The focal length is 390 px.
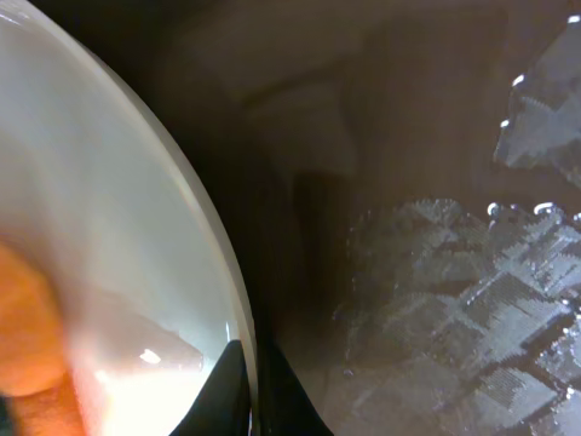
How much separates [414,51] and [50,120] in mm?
86

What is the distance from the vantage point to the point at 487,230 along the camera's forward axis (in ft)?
0.260

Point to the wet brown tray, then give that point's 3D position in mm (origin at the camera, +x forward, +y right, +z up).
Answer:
[450,339], at (87, 34, -26)

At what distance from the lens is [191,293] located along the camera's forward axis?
3.92 inches

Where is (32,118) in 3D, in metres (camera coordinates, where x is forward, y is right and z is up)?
(0.095, -0.067, 0.026)

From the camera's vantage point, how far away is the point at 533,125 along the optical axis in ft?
0.237

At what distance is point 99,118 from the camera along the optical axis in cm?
9.0

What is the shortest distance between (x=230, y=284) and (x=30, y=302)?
2.59 inches

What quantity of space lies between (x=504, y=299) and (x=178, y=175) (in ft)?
0.242

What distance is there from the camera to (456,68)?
7.2cm

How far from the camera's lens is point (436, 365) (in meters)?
0.090

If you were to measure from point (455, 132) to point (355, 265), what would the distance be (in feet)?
0.109

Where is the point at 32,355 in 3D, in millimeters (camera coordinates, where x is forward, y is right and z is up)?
(109, -77, -41)

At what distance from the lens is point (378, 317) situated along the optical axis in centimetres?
9.0

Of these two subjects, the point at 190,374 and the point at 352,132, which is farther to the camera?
the point at 190,374

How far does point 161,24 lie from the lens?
8.2cm

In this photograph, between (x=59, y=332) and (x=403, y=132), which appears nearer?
(x=403, y=132)

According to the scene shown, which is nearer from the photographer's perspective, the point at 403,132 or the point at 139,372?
the point at 403,132
